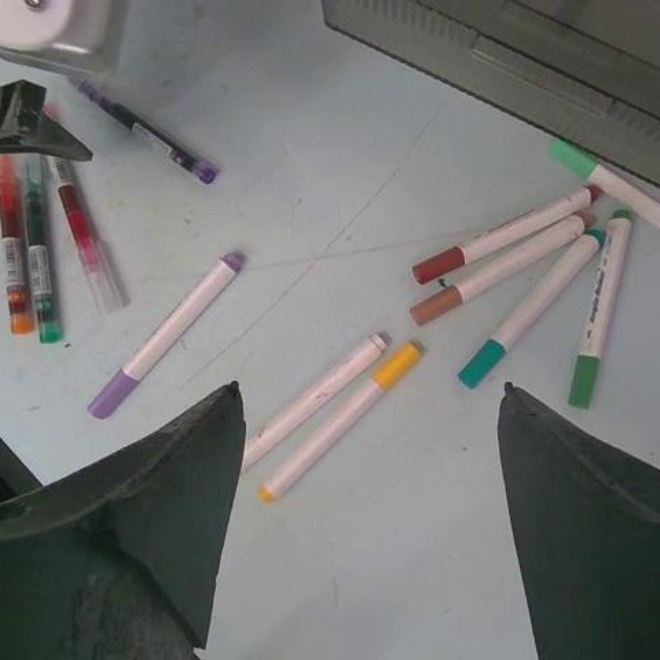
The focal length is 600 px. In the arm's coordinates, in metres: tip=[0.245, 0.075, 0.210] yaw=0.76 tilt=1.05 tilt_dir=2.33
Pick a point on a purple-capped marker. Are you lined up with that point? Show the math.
Purple-capped marker: pixel (211, 285)
Going straight down, the gripper lands at: (369, 413)
Gap right in the picture ≈ -0.093 m
Gap up in the picture ≈ 0.075 m
Picture right, in the arm's axes = (cos(yaw), sin(yaw)) = (cos(0.76), sin(0.76)) = (0.725, 0.689)
Picture up, in the arm's axes = (-sin(yaw), cos(yaw)) = (-0.689, 0.725)
Move = gap right × picture right + gap up × picture up = -0.093 × (0.725, 0.689) + 0.075 × (-0.689, 0.725) = (-0.119, -0.010) m
New position = tip + move = (0.245, 0.075) + (-0.119, -0.010) = (0.126, 0.065) m
Length of the move = √((-0.119)² + (-0.010)²) = 0.119 m
Lined up (within 0.02 m)? 0.119 ≥ 0.02, so no
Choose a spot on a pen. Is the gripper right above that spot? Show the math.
Pen: pixel (179, 154)
Going straight down, the gripper lands at: (369, 413)
Gap right in the picture ≈ -0.117 m
Gap up in the picture ≈ 0.157 m
Picture right, in the arm's axes = (cos(yaw), sin(yaw)) = (cos(0.76), sin(0.76)) = (0.725, 0.689)
Picture up, in the arm's axes = (-sin(yaw), cos(yaw)) = (-0.689, 0.725)
Move = gap right × picture right + gap up × picture up = -0.117 × (0.725, 0.689) + 0.157 × (-0.689, 0.725) = (-0.193, 0.033) m
New position = tip + move = (0.245, 0.075) + (-0.193, 0.033) = (0.052, 0.108) m
Length of the move = √((-0.193)² + 0.033²) = 0.196 m
Lined up (within 0.02 m)? 0.196 ≥ 0.02, so no
